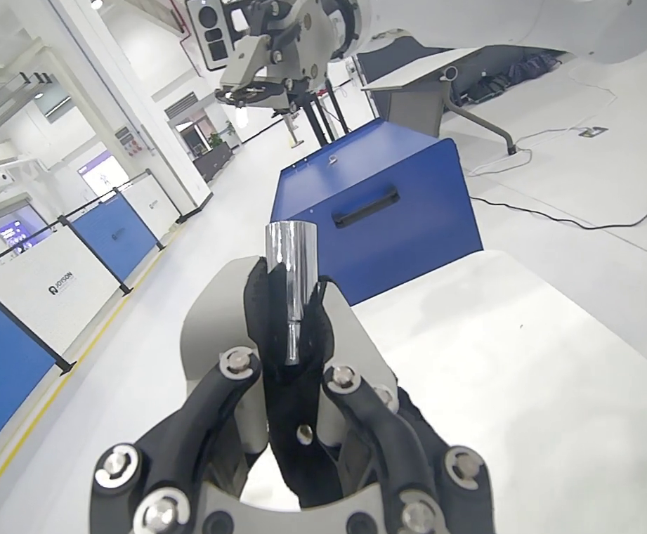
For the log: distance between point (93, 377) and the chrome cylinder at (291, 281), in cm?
Approx. 311.3 centimeters.
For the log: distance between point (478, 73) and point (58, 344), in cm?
Approx. 523.6 centimeters.
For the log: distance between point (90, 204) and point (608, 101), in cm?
Approx. 542.2 centimeters.
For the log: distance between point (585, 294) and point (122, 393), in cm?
Approx. 253.9 centimeters.
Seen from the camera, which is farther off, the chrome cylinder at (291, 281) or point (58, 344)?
Point (58, 344).
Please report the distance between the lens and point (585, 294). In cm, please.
Approx. 124.2 centimeters.
